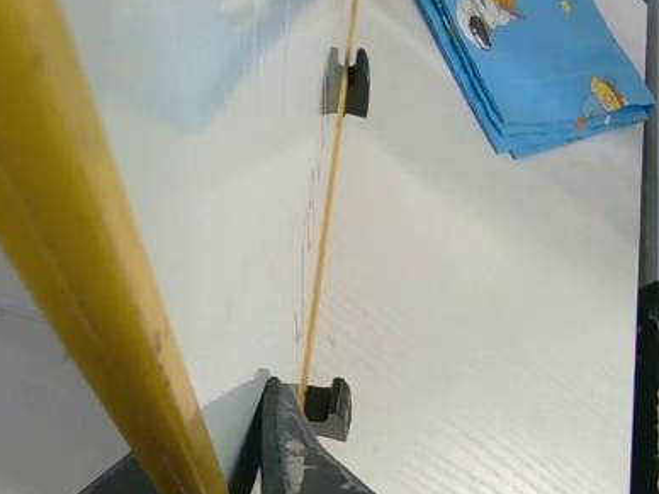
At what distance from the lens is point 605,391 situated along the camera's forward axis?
0.40 metres

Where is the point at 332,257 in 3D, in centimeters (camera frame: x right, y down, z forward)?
(0.0, 0.5, 31.7)

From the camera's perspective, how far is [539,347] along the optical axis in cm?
38.0

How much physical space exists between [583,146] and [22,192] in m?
0.49

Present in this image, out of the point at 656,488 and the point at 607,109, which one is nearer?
the point at 656,488

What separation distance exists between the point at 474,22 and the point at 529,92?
5.3cm

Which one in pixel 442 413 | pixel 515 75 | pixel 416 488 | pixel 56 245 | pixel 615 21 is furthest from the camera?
pixel 615 21

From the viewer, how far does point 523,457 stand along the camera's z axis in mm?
338

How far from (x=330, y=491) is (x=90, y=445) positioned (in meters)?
0.15

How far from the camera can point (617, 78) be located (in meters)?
0.53

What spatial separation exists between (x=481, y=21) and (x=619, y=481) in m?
0.27

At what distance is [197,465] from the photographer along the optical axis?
8.2 centimetres

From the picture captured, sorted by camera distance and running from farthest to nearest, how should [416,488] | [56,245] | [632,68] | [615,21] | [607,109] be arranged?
1. [615,21]
2. [632,68]
3. [607,109]
4. [416,488]
5. [56,245]

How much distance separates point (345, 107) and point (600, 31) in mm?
269

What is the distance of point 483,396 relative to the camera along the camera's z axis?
340 mm

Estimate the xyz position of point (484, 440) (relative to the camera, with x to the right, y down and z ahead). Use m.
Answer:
(0.067, 0.086, 0.327)

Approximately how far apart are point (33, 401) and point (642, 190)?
0.45 metres

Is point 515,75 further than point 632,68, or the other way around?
point 632,68

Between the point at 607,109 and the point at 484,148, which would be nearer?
the point at 484,148

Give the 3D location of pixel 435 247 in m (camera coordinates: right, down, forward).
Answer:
(0.049, 0.001, 0.363)

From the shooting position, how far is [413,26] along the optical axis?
43.5 centimetres

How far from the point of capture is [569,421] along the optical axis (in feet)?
1.21

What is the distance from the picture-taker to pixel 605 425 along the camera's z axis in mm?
386
